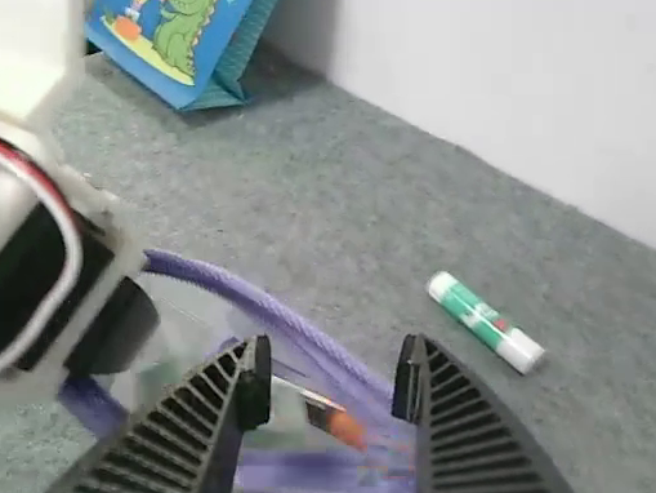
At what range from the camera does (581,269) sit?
415mm

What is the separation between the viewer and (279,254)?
409 mm

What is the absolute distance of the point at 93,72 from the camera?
1.881 ft

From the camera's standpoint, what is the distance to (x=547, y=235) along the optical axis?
1.441ft

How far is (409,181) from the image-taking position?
0.478 m

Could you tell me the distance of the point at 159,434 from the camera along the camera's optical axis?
9.4 centimetres

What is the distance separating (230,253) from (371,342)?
0.120 meters

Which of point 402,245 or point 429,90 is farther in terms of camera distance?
point 429,90

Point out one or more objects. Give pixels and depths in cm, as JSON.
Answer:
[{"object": "blue bag", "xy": [183, 7], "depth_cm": 51.5}]

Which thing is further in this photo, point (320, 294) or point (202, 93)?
point (202, 93)

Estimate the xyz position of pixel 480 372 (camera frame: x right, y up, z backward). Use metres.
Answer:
(0.090, -0.075, -0.348)

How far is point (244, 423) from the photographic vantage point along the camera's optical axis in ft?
0.388

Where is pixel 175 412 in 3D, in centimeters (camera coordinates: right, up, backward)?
(-2.7, -2.9, -10.2)

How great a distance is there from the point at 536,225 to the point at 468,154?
0.320 ft

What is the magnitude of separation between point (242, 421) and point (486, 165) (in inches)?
16.71

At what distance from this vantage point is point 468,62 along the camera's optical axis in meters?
0.473

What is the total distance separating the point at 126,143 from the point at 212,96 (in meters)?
0.085

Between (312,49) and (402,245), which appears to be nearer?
(402,245)
